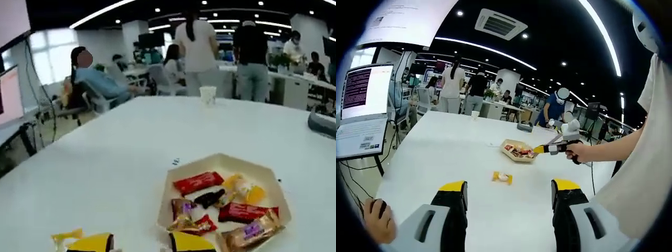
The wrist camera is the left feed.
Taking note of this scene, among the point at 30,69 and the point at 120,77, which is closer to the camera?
the point at 120,77

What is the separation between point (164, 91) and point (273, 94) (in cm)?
184.8

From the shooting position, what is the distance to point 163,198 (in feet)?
0.797

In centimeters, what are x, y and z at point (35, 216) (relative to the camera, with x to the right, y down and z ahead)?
(-25.5, 17.0, 23.4)

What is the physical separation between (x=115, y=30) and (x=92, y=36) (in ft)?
3.428

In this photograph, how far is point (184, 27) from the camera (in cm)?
161.0

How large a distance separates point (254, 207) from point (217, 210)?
5.9 cm

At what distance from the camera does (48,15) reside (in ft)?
9.741

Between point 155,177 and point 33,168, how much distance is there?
38.1 centimetres

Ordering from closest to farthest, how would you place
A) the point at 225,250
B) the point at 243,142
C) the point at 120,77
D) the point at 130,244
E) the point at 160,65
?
1. the point at 225,250
2. the point at 130,244
3. the point at 243,142
4. the point at 160,65
5. the point at 120,77

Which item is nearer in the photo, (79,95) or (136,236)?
(136,236)

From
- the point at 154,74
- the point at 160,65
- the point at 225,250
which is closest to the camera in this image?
the point at 225,250

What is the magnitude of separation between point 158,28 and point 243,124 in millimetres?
6637

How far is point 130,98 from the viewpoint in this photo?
1829mm

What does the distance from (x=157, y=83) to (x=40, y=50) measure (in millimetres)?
3857

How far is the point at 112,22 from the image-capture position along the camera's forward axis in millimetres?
5378

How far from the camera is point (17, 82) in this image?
1.573 ft

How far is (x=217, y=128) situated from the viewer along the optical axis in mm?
539

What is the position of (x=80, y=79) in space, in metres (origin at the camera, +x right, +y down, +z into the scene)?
(-0.834, -0.492, 1.544)

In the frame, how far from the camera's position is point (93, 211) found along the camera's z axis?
0.844ft

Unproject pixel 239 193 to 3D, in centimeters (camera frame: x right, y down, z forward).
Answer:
(11.7, 10.2, 25.0)

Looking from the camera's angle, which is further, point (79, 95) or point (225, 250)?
point (79, 95)

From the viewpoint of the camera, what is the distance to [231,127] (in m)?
0.536
